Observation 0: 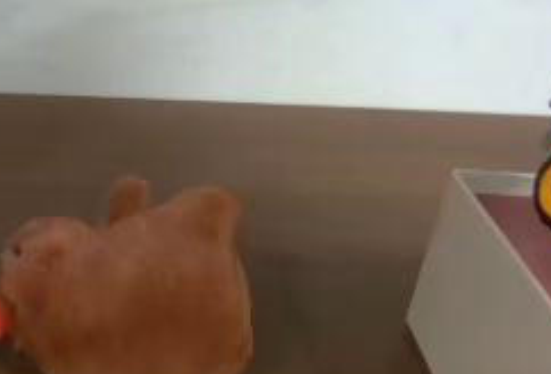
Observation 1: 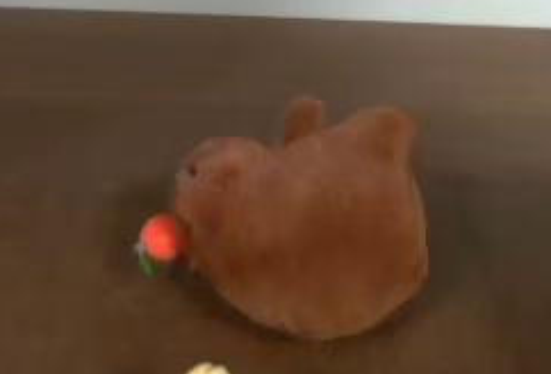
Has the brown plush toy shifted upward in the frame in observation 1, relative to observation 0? yes
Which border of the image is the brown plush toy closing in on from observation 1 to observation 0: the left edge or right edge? left edge
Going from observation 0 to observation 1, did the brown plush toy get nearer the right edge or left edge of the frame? right edge
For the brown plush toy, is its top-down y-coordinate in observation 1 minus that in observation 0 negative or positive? negative
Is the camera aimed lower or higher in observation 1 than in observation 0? lower
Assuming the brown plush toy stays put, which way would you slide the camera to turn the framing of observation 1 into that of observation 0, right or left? right
